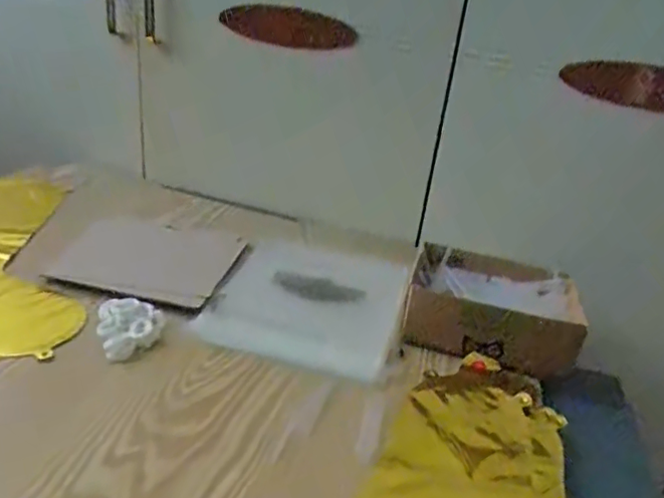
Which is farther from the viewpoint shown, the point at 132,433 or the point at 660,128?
the point at 660,128

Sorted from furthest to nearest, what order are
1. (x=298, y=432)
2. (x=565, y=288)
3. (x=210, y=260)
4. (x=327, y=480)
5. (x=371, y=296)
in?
(x=210, y=260) → (x=371, y=296) → (x=565, y=288) → (x=298, y=432) → (x=327, y=480)

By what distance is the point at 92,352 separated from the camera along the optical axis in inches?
21.93

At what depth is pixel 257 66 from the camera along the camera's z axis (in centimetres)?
82.3

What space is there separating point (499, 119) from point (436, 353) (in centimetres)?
35.4

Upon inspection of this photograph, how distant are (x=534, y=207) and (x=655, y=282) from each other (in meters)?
0.225

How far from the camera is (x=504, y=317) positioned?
0.595 metres

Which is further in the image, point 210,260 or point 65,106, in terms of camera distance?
point 210,260

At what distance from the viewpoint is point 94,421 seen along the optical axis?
482 millimetres

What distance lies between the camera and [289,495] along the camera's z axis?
1.406 ft

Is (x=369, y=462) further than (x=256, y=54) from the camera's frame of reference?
No

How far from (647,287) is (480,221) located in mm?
285

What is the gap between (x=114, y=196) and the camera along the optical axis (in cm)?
94.9

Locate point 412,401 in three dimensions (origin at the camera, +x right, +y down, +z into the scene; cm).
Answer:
(7.8, 14.8, 54.8)

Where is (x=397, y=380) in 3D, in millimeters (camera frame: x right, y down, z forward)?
(67, 134, 577)

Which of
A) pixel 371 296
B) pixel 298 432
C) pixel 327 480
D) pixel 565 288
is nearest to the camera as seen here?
pixel 327 480

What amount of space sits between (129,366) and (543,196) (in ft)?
1.994

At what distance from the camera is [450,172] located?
822mm

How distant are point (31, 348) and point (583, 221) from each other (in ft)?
2.461

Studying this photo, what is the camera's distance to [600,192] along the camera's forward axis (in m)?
0.822

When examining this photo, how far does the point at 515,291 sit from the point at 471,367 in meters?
0.115

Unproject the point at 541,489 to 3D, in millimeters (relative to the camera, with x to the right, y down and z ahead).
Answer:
(171, 196, 459)

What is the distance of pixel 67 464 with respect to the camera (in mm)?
434
